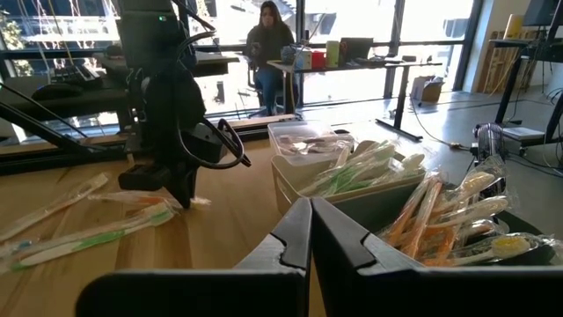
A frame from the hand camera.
Question: Which one is more in the foreground, point <8, 220> or point <272, 99>?
Answer: Of point <8, 220> and point <272, 99>, the camera is closer to point <8, 220>.

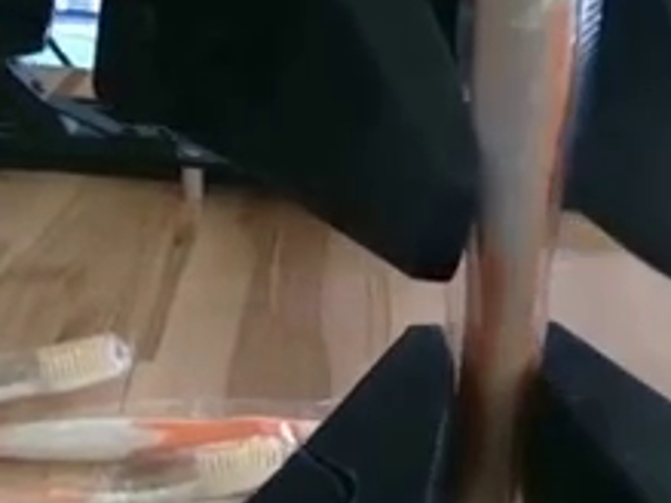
Question: Which one is more in the foreground, point <298, 99> or point <44, 188>?
Answer: Of point <298, 99> and point <44, 188>, the camera is closer to point <298, 99>.

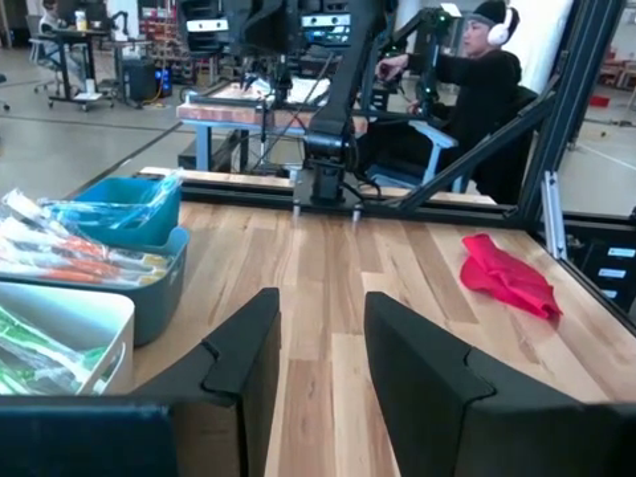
Question: Which one is more in the foreground, point <35, 70> or point <634, 367>?
Answer: Of point <35, 70> and point <634, 367>, the camera is closer to point <634, 367>.

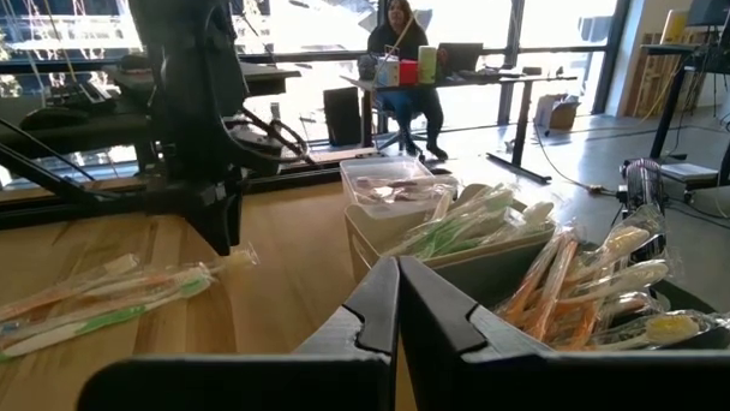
Question: Which one is more in the foreground, point <281, 73> or point <647, 236>?
Answer: Of point <281, 73> and point <647, 236>, the camera is closer to point <647, 236>.

